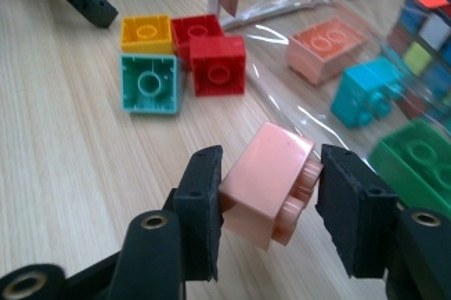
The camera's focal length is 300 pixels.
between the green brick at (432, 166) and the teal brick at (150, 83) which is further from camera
The teal brick.
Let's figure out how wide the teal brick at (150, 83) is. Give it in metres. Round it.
0.03 metres.
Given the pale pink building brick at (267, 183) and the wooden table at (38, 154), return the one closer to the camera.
The pale pink building brick.
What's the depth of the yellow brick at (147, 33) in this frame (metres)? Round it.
0.20 metres.
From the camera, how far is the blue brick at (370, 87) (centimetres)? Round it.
16 centimetres.
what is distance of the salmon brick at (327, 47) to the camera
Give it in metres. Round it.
0.19 metres.
